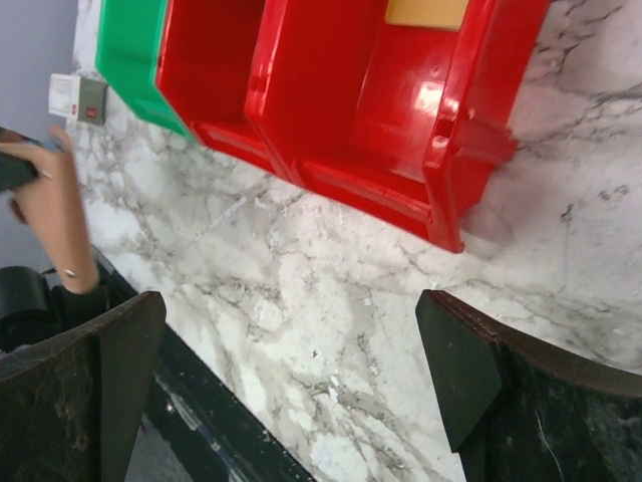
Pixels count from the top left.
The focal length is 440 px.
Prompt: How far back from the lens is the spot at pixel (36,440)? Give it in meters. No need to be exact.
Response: Approx. 0.08 m.

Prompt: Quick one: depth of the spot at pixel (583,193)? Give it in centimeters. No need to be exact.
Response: Approx. 21 cm.

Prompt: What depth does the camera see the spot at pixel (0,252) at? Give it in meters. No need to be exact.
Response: Approx. 0.72 m.

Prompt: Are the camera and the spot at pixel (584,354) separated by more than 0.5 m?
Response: No.

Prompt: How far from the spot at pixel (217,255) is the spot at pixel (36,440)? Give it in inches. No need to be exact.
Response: Approx. 13 in.

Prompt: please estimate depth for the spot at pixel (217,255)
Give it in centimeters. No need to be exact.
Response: Approx. 41 cm.

